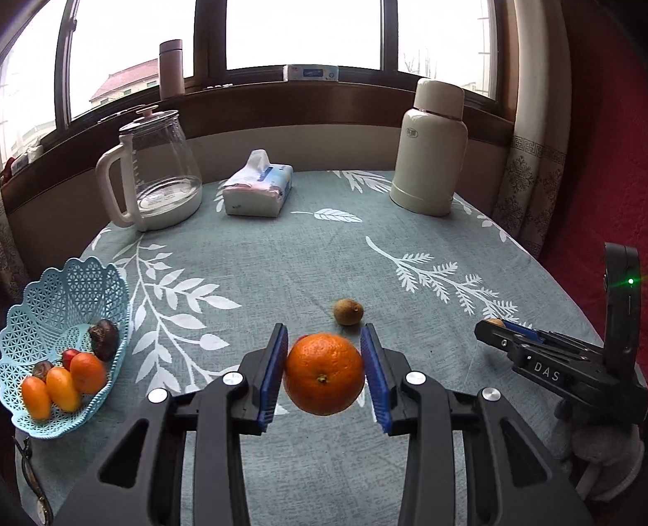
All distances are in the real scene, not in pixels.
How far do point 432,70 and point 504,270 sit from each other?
0.76 metres

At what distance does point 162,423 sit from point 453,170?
1.599 feet

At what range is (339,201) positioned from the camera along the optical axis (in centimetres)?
44.9

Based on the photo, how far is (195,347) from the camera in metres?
0.21

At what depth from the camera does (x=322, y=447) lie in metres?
0.15

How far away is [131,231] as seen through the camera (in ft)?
1.18

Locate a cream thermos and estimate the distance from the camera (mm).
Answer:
(429,147), 369 mm

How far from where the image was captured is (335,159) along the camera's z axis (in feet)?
2.08

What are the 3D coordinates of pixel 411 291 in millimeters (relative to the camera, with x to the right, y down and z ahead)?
(99, 33, 276)

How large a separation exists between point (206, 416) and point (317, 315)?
0.20m

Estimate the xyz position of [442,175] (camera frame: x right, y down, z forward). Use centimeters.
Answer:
(20.7, -15.4, 39.4)

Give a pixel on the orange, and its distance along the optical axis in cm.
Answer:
(322, 374), 9.4 cm

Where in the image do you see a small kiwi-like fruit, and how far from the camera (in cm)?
(347, 311), 23.0 cm

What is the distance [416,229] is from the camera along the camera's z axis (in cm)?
37.7

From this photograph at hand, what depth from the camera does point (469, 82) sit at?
704mm

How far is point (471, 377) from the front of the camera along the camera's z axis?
19.0cm

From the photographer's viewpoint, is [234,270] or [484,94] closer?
[234,270]

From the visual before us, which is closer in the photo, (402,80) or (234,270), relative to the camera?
(234,270)

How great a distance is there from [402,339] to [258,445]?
0.522 feet

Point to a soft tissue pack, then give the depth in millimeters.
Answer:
(257, 191), 373 millimeters

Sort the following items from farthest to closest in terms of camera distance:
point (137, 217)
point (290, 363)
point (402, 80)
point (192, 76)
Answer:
point (402, 80) > point (192, 76) > point (137, 217) > point (290, 363)

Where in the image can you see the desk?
[282,262]

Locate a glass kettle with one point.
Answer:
(154, 170)
